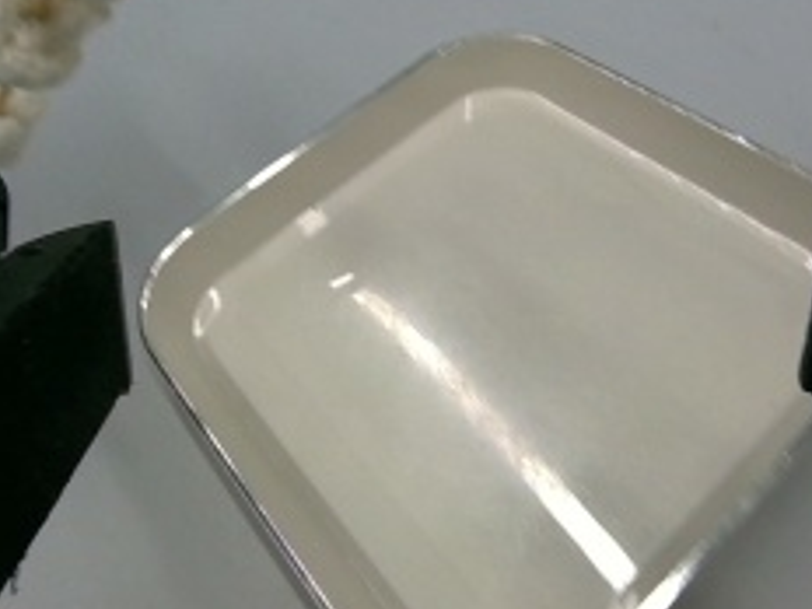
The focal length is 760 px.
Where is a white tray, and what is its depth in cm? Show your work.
Position in the image: (474, 320)
Opposite edges: (267, 528), (786, 164)
Size in pixels = sqrt((786 - 267)^2 + (528 - 164)^2) = 634 px
Physical size: about 15.3 cm
Distance from the camera = focal length * physical size / size in pixels = 760 * 15.3 / 634 = 18.3 cm
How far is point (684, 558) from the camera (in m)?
0.142
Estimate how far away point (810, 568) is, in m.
0.149
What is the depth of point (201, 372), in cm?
20.6
